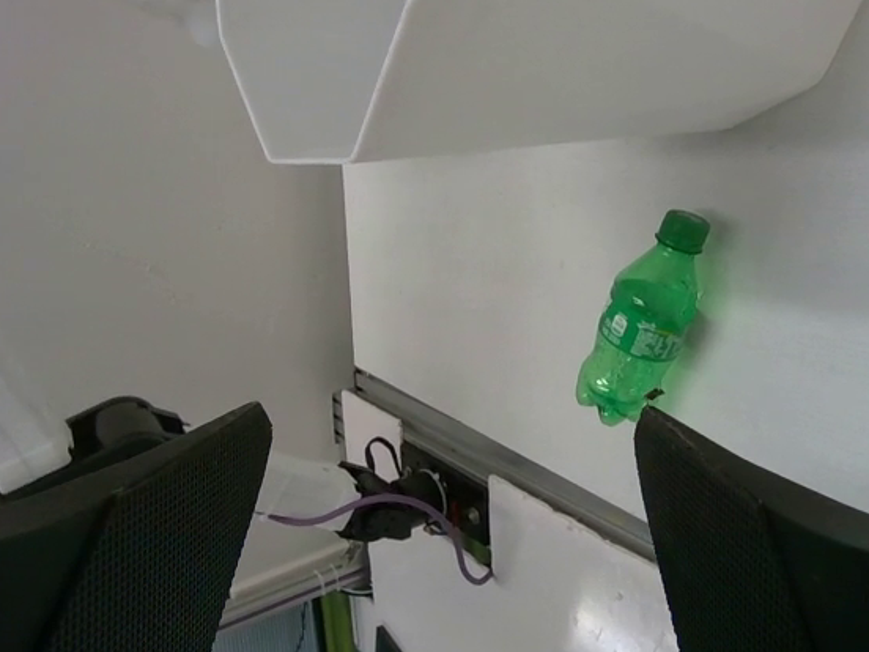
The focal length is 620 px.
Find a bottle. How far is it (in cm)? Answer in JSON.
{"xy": [650, 311], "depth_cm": 40.9}
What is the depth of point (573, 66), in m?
0.226
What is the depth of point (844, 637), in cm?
6.5
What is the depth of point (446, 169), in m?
0.667
